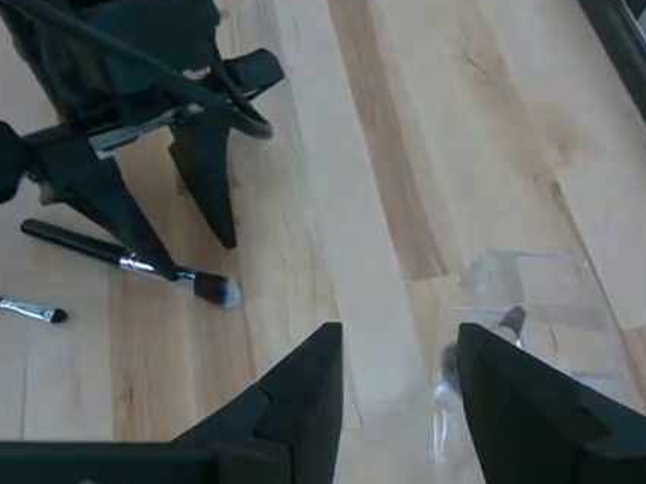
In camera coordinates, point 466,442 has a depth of 10.5 inches.
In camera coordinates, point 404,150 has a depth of 13.7 inches.
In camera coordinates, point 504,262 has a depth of 12.4 inches.
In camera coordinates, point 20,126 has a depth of 13.4 inches.
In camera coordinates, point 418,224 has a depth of 12.8 inches.
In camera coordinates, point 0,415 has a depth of 10.4 inches.
